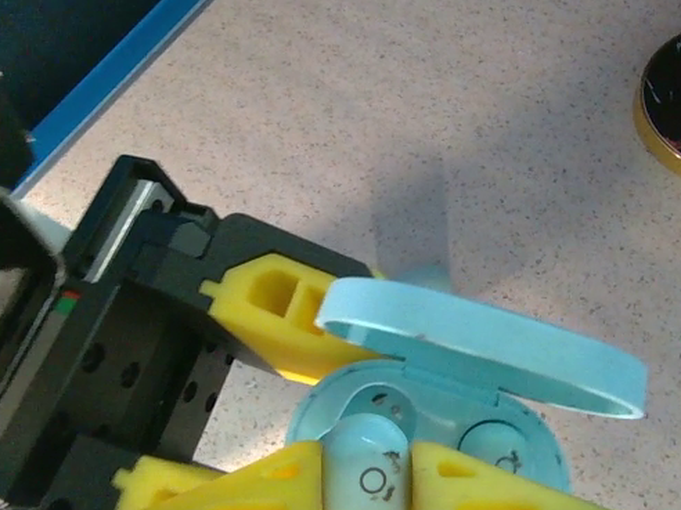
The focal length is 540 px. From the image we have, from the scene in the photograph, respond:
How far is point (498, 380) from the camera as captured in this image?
0.11 metres

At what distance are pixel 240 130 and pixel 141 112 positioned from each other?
0.395 feet

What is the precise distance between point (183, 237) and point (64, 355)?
0.04 meters

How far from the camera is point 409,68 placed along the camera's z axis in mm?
522

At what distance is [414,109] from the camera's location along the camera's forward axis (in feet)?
1.65

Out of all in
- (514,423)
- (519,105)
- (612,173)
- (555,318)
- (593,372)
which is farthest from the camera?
(519,105)

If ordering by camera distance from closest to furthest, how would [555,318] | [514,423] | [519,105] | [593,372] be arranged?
[593,372]
[514,423]
[555,318]
[519,105]

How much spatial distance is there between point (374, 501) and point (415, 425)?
31 mm

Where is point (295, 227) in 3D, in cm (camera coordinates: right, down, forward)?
(-3.9, -2.4, 48.2)

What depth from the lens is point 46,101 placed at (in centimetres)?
62.2

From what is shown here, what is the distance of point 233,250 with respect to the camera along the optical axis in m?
0.13

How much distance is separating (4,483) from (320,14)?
0.56 m

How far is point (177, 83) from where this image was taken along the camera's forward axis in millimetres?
584

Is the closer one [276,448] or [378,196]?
[276,448]

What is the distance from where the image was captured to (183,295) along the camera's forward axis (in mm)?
122

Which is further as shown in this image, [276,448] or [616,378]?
[276,448]

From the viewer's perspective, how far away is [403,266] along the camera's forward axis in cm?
44.4

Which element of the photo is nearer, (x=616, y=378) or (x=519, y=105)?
(x=616, y=378)

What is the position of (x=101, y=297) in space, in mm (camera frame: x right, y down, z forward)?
(-54, 10, 123)

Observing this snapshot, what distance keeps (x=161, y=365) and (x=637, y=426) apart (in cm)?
34.1

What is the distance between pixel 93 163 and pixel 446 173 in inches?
14.17

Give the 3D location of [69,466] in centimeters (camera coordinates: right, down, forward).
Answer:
(-5.5, 4.3, 11.0)

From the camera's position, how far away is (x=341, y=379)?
0.371 feet
